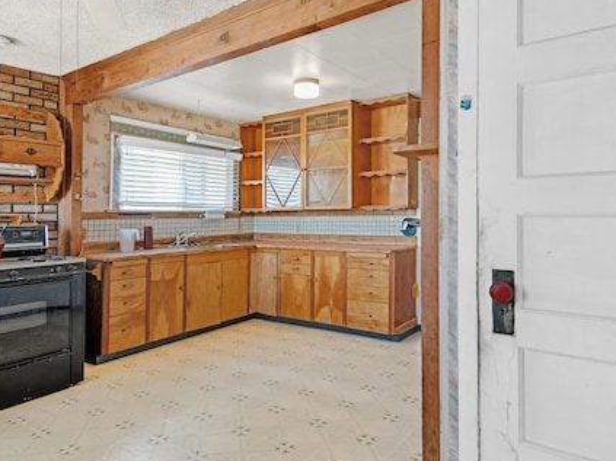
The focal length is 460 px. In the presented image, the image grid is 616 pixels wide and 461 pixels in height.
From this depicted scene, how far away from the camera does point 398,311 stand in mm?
4572

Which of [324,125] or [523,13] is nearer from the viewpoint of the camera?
[523,13]

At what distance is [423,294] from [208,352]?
105 inches

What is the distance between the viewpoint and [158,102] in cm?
478

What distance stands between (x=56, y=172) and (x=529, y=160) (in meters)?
3.87

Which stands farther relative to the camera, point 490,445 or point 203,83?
point 203,83

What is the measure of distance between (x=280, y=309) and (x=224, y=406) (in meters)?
2.24

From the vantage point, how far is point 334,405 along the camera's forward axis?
300cm

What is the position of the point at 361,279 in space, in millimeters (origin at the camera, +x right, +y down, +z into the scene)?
(552, 503, 4647)

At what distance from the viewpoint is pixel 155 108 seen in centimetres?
486

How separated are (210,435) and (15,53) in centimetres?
308

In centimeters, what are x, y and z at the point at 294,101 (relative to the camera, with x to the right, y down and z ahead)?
(-14, -138, 482)

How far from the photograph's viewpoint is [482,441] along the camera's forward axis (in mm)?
1233

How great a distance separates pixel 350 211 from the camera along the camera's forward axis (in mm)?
5325

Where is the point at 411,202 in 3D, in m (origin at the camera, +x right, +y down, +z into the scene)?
(1.10, -0.29, 4.80)

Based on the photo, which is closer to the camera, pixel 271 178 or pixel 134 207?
pixel 134 207

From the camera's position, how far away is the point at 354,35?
304 cm

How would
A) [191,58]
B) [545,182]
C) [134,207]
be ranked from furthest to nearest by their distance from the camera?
[134,207] > [191,58] > [545,182]

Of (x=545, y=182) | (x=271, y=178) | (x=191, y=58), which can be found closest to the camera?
(x=545, y=182)

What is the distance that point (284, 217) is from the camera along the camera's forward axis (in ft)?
19.3

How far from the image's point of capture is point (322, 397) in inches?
123

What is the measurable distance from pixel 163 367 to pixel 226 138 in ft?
9.49

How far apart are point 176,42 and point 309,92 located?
1429 mm
